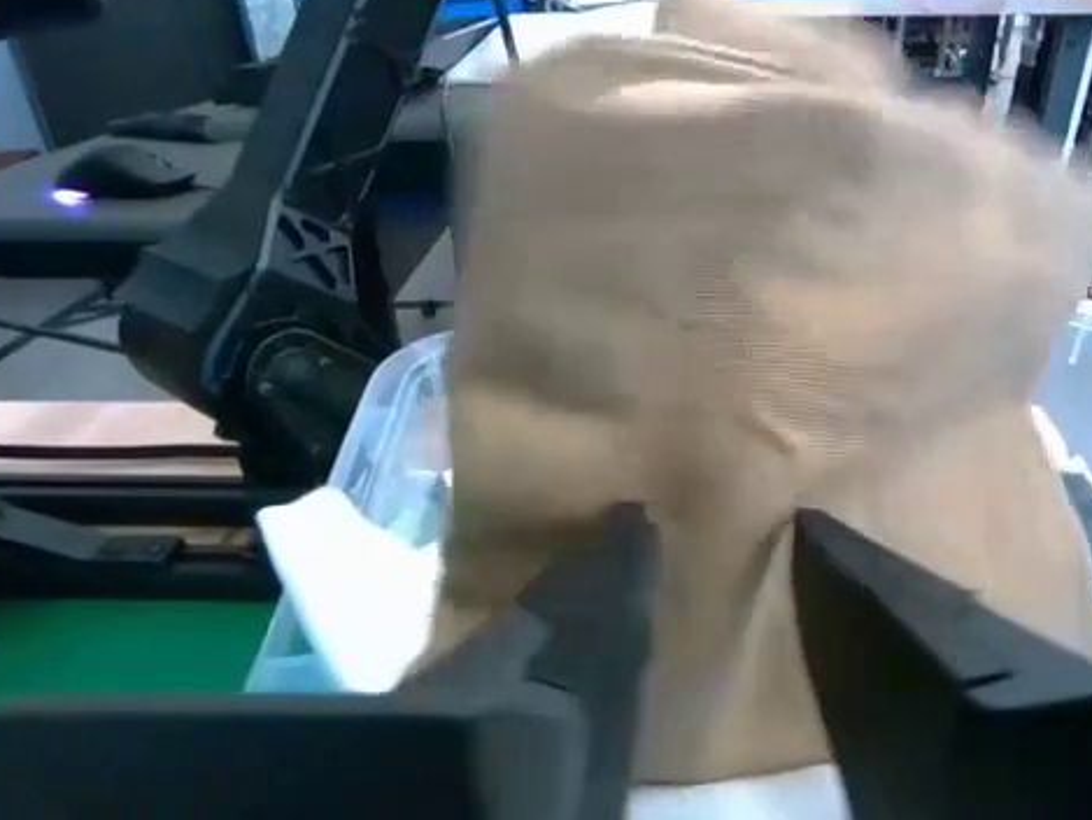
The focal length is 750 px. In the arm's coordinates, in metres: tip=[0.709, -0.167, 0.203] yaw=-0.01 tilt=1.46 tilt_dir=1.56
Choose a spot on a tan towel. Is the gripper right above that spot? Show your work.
Tan towel: at (757, 287)
Where the gripper would land: (724, 535)
Offset right in the image ≈ 0.004 m
Offset up in the image ≈ 0.009 m
Image right, in the arm's axes = (cos(yaw), sin(yaw)) = (cos(-0.01), sin(-0.01)) = (1.000, -0.010)
Image up, in the arm's axes = (-sin(yaw), cos(yaw)) = (0.010, 1.000)
Move = offset right × image right + offset up × image up = 0.004 × (1.000, -0.010) + 0.009 × (0.010, 1.000) = (0.004, 0.009) m
Target = tip + move = (0.709, -0.167) + (0.004, 0.009) = (0.713, -0.158) m
Length of the move = √(0.004² + 0.009²) = 0.010 m
Lined up (within 0.02 m)? 0.010 < 0.02, so yes
